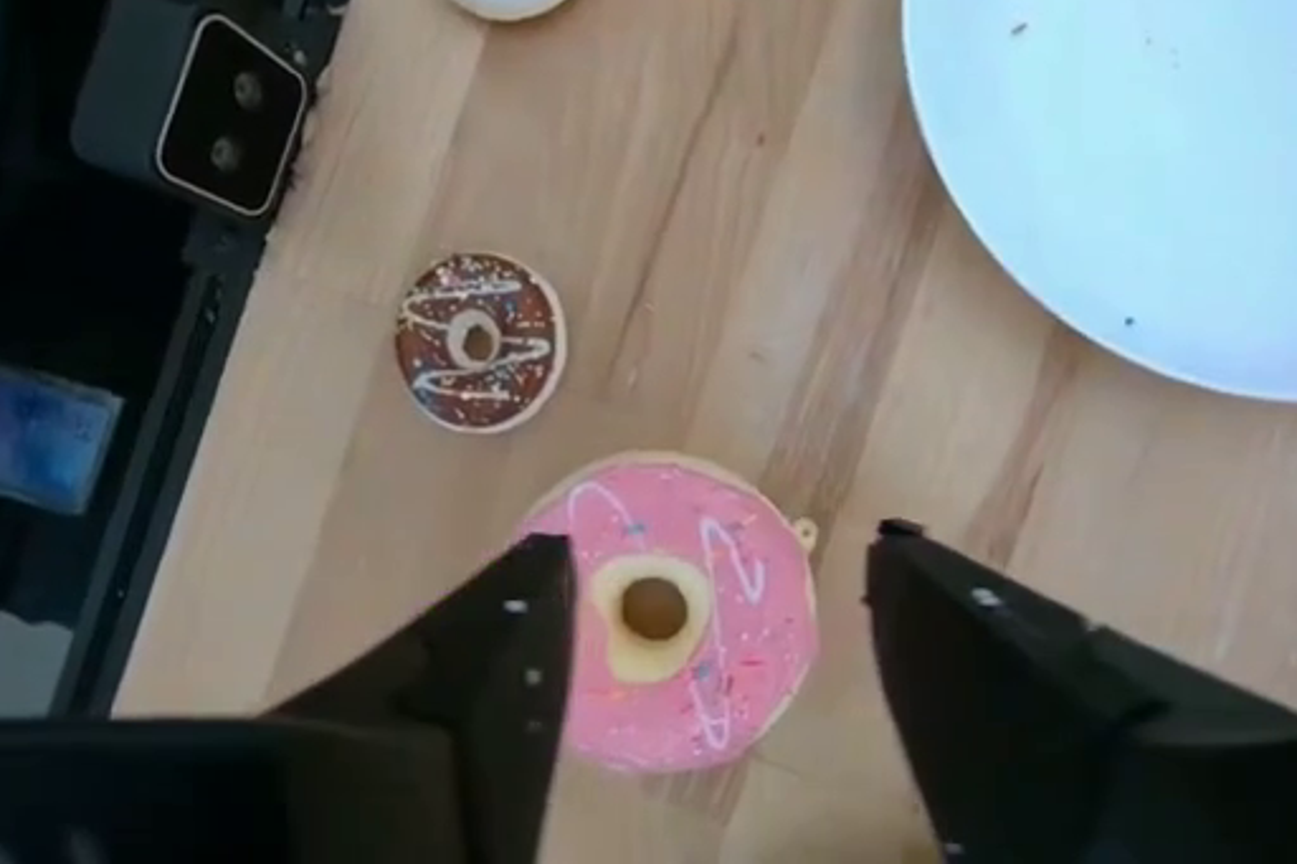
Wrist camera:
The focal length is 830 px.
Please state how far the large pink donut seen at <647, 505> has to travel left/right, up/down and forward/back, in directions relative to the camera, to get to the chocolate-sprinkled donut seen at <482, 317>.

Left: 43 millimeters, then up: 48 millimeters, then forward: 16 millimeters.

So the gripper opens to 22 millimeters. Is the chocolate-sprinkled donut seen at <482, 317> narrow enough for it? Reply YES or NO.

NO.

Keeping the chocolate-sprinkled donut seen at <482, 317> where it is, which way must the white plate seen at <1181, 105> be moved to reach it, right or left?

Left.

For the large pink donut seen at <647, 505> to reach the white plate seen at <1181, 105>, which vertical direction in the image does it need to move?

Up.

